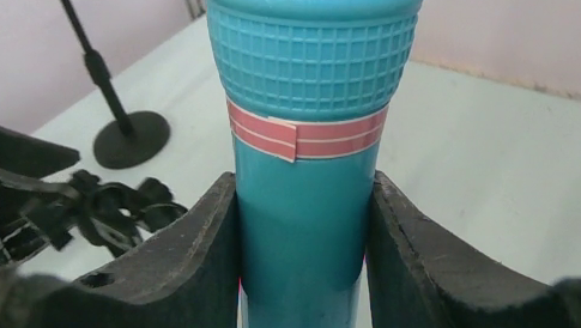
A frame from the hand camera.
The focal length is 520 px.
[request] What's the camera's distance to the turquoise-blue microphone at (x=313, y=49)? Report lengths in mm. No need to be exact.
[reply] 91 mm
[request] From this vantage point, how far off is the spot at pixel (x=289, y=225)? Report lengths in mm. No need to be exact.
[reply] 115 mm
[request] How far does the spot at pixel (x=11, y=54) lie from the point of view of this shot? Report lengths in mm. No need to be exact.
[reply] 802 mm
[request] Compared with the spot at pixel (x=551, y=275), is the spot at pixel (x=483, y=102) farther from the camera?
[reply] Yes
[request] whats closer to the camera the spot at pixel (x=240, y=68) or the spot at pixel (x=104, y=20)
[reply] The spot at pixel (x=240, y=68)
